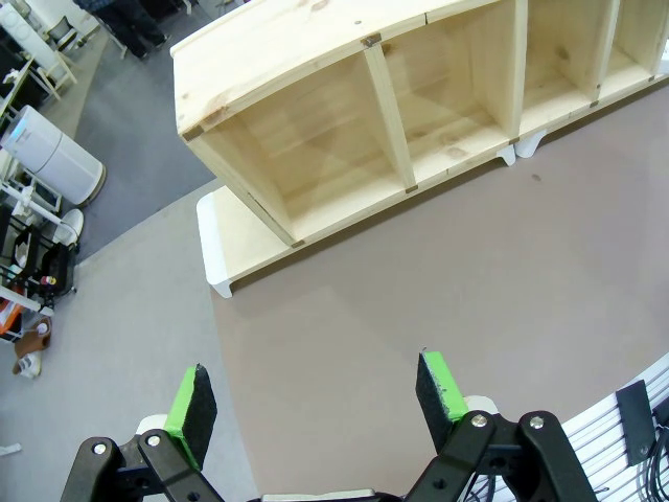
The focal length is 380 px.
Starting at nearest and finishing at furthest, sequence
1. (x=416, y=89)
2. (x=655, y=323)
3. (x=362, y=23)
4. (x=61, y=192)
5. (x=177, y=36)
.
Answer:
(x=362, y=23) → (x=655, y=323) → (x=416, y=89) → (x=61, y=192) → (x=177, y=36)

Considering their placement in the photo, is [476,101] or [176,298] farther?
[176,298]

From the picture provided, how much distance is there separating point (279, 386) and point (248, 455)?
12.7cm

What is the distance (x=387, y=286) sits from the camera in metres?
0.573

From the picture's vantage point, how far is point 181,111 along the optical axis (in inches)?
13.62

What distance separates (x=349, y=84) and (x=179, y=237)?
161.5cm

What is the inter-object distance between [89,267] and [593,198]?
8.614 feet

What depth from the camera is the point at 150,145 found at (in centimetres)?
243.4

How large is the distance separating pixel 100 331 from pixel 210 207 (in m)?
1.742

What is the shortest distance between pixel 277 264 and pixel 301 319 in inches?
4.42

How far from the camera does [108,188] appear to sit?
2428 millimetres

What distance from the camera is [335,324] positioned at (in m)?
0.576

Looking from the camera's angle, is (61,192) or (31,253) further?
(61,192)

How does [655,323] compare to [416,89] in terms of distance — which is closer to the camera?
[655,323]

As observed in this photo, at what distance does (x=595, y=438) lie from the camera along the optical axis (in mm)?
480

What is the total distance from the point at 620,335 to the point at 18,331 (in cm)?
340.7

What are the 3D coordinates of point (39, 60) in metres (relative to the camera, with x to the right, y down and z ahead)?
(-4.469, -2.975, 3.893)

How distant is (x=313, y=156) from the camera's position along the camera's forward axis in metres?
0.626

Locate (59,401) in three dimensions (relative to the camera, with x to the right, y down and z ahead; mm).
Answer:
(-1735, 912, 1817)

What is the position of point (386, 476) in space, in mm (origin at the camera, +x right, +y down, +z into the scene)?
(72, 305, 462)

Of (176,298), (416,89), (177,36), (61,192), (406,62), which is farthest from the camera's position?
(177,36)

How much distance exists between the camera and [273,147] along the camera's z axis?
634mm

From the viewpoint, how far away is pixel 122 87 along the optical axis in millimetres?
3137
